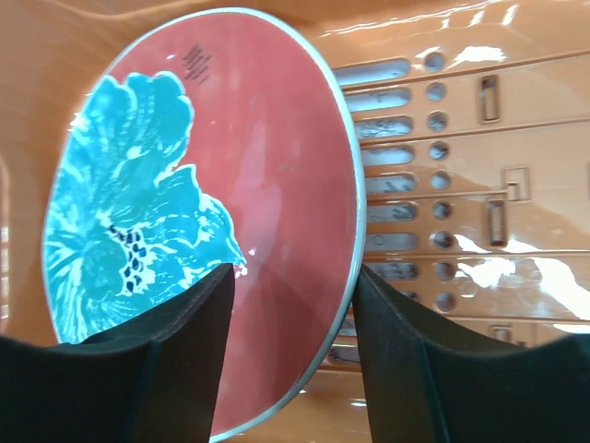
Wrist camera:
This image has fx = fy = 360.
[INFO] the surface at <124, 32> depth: 20.8 centimeters
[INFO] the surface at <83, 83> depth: 23.5 centimeters
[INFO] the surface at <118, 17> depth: 19.8 centimeters
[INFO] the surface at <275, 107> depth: 16.9 centimeters
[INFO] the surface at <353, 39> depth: 20.3 centimeters
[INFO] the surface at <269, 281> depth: 16.8 centimeters
